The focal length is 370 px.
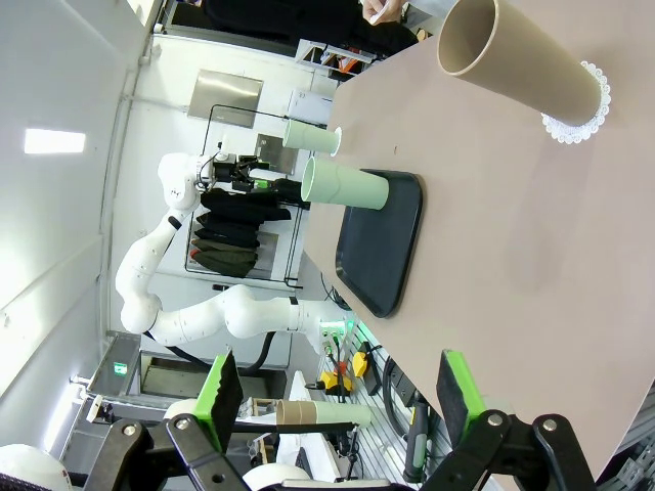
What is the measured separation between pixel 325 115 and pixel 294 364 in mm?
3127

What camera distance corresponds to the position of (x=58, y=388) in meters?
2.82

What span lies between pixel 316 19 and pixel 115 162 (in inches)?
117.97

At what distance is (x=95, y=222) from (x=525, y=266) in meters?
4.32

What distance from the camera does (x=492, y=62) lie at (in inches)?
9.32

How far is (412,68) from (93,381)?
4506 millimetres

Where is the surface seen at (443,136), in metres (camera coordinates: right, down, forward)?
(0.181, -0.191, 0.552)

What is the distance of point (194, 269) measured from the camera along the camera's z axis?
170.13 inches

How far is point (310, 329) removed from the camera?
1.16 metres

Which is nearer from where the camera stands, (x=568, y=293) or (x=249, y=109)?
(x=568, y=293)

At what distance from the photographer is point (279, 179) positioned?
4292 millimetres

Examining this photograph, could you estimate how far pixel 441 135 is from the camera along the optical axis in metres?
0.56

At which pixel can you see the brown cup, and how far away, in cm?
(521,60), 23.4 cm

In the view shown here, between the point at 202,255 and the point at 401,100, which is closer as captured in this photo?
the point at 401,100

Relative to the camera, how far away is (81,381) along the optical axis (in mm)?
3338

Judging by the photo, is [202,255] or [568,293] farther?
[202,255]

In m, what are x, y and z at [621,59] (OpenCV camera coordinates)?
(0.285, -0.192, 0.242)

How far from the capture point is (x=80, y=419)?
292.0 centimetres

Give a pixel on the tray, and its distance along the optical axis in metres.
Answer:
(385, 247), 0.693 metres
